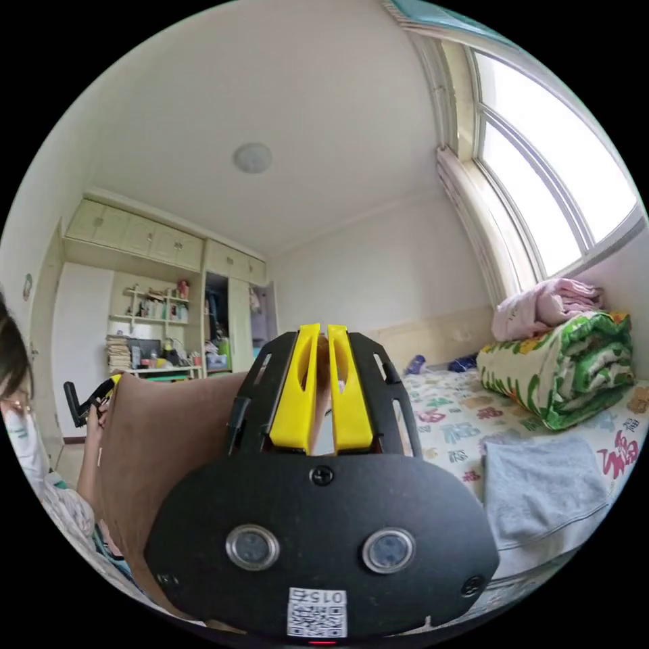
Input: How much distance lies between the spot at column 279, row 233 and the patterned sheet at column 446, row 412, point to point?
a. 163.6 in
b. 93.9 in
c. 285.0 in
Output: a. 163.6 in
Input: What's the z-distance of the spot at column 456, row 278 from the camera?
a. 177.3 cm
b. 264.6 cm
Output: b. 264.6 cm
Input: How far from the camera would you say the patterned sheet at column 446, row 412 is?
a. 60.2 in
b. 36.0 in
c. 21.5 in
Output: b. 36.0 in
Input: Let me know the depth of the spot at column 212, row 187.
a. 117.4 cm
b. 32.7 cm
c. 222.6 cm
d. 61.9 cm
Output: c. 222.6 cm
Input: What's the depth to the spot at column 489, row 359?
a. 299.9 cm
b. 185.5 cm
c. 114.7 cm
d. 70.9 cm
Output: c. 114.7 cm
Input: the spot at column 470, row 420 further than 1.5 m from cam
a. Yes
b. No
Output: b. No
